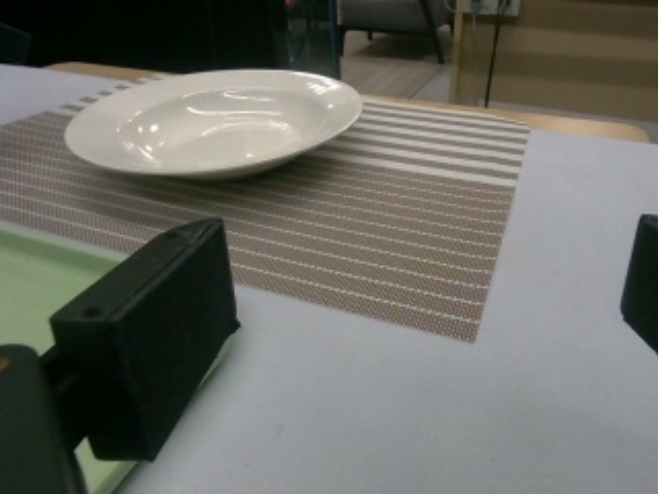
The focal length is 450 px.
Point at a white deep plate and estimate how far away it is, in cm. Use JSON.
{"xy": [218, 124], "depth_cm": 39.0}
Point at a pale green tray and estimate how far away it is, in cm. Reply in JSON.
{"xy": [25, 272], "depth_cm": 23.5}
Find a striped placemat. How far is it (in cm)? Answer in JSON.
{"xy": [364, 227], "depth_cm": 27.9}
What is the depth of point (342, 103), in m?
0.365
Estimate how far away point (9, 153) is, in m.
0.359
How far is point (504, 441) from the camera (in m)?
0.165
